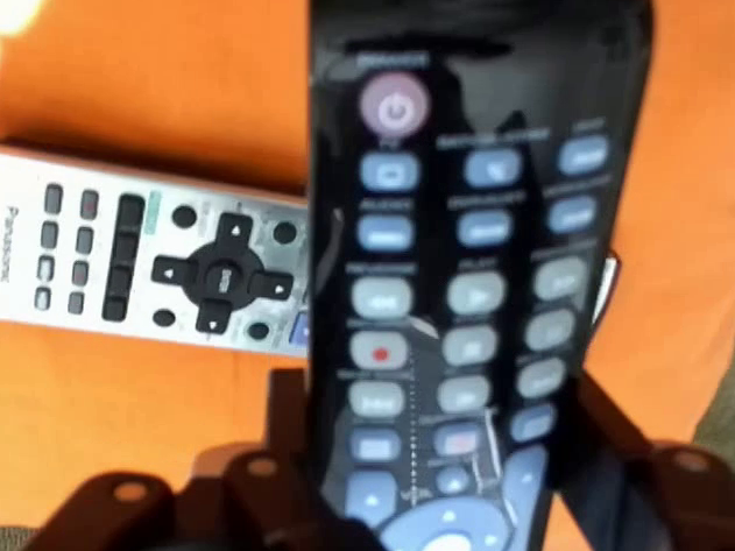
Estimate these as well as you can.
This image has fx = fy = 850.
### Which is the far one, pixel x=713, y=364 or the black remote at x=474, y=294?
pixel x=713, y=364

### Which is the far one, pixel x=338, y=163 or pixel x=260, y=155?
pixel x=260, y=155

### Which is the far one, pixel x=131, y=108 or pixel x=333, y=315?
pixel x=131, y=108

### Which is the far one, pixel x=198, y=350 or pixel x=150, y=212?
pixel x=198, y=350

### How much is the distance from the black remote at x=474, y=294 to pixel x=333, y=315? Use centimeters. No need to be exact.
2

